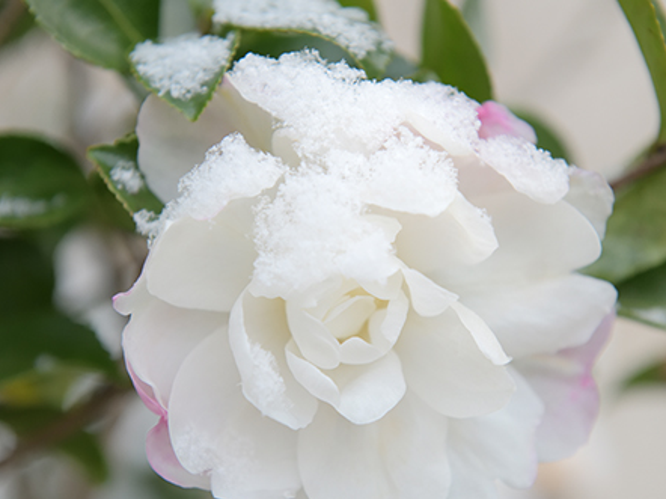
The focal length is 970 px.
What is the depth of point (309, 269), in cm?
13.5
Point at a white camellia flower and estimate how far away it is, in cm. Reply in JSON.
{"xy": [360, 302], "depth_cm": 14.3}
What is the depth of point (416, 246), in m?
0.145
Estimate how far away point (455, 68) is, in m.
0.174
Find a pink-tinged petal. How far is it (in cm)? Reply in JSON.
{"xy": [229, 431], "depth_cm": 14.3}
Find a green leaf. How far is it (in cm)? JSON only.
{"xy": [8, 184], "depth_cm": 18.2}
